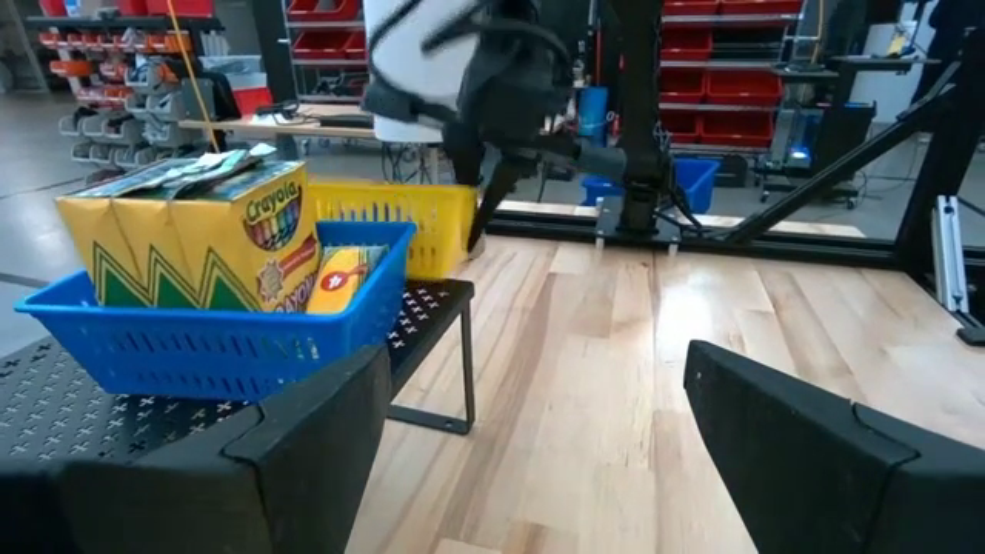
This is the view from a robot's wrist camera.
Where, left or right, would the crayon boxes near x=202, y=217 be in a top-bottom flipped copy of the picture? Left
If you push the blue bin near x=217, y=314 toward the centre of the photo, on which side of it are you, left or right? Left
